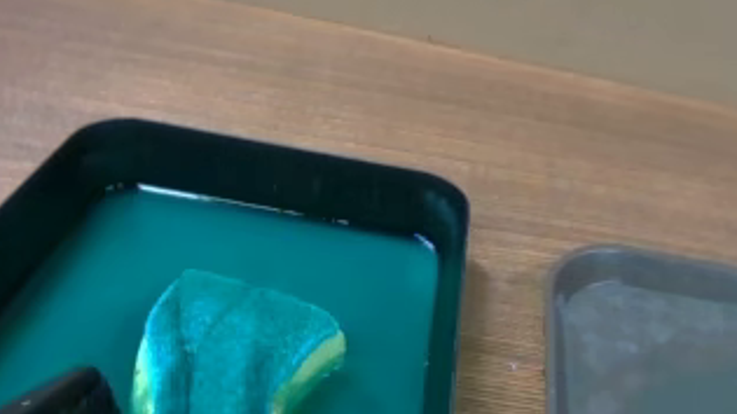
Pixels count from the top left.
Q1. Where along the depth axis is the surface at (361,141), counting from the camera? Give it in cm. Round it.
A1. About 47 cm

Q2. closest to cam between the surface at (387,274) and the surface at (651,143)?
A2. The surface at (387,274)

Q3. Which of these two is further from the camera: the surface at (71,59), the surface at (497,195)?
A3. The surface at (71,59)

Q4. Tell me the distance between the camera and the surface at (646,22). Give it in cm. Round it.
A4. About 56 cm

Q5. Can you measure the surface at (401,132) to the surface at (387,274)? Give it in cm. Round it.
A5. About 14 cm

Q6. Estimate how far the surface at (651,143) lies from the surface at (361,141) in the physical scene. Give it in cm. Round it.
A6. About 21 cm

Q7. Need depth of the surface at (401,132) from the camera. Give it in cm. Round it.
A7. About 49 cm

